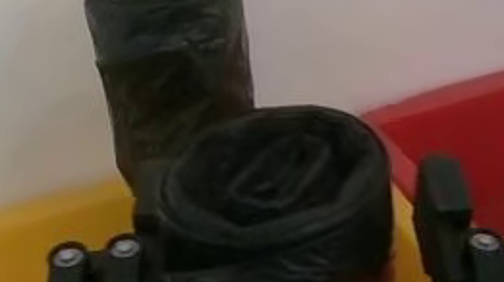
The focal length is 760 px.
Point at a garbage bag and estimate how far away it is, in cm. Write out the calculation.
Location: (168, 28)
Edges: (102, 84), (248, 53)
Apparent size = sqrt((248 - 102)**2 + (84 - 53)**2) = 149 px
True size ~ 4.5 cm
Depth = focal length * true size / apparent size = 760 * 4.5 / 149 = 23.0 cm
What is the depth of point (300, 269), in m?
0.146
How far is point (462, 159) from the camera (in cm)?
35.3
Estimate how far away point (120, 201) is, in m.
0.302
